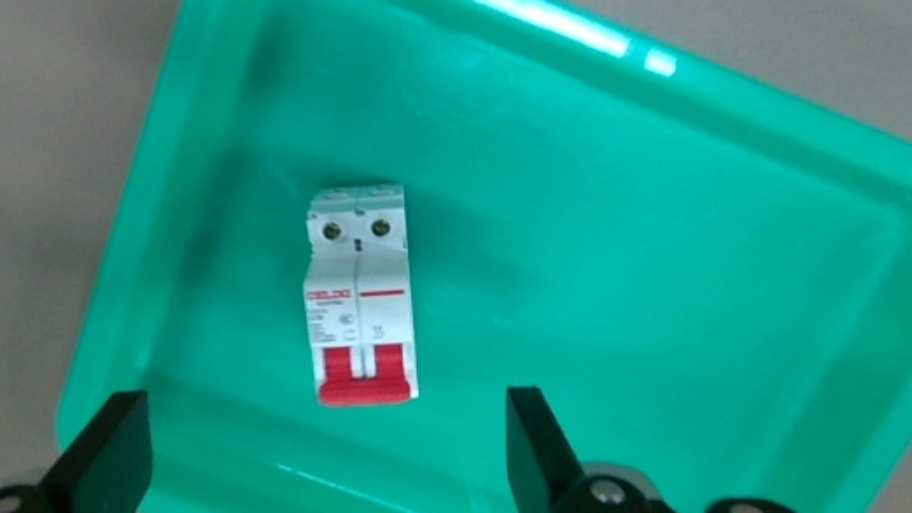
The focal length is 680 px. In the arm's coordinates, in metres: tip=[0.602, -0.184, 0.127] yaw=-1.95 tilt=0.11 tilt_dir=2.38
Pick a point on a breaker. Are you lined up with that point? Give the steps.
Breaker: pixel (363, 296)
Spot straight below the gripper: (345, 294)
Error right in the image ≈ 0.006 m
Error up in the image ≈ -0.001 m
Image right, in the arm's axes = (cos(yaw), sin(yaw)) = (cos(-1.95), sin(-1.95)) = (-0.370, -0.929)
Image up, in the arm's axes = (-sin(yaw), cos(yaw)) = (0.929, -0.370)
Move = error right · image right + error up · image up = 0.006 · (-0.370, -0.929) + (-0.001) · (0.929, -0.370) = (-0.003, -0.005) m
Target = tip + move = (0.602, -0.184) + (-0.003, -0.005) = (0.599, -0.189) m
Distance to move = √((-0.003)² + (-0.005)²) = 0.006 m
Lined up (within 0.02 m)? 0.006 < 0.02, so yes
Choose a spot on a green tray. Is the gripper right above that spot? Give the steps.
Green tray: pixel (648, 265)
Spot straight below the gripper: (345, 294)
Error right in the image ≈ 0.126 m
Error up in the image ≈ -0.014 m (measured in the arm's xy plane; from this camera angle, the point appears above the landing spot)
Image right, in the arm's axes = (cos(yaw), sin(yaw)) = (cos(-1.95), sin(-1.95)) = (-0.370, -0.929)
Image up, in the arm's axes = (-sin(yaw), cos(yaw)) = (0.929, -0.370)
Move = error right · image right + error up · image up = 0.126 · (-0.370, -0.929) + (-0.014) · (0.929, -0.370) = (-0.060, -0.112) m
Target = tip + move = (0.602, -0.184) + (-0.060, -0.112) = (0.542, -0.296) m
Distance to move = √((-0.060)² + (-0.112)²) = 0.127 m
Lined up (within 0.02 m)? 0.127 ≥ 0.02, so no
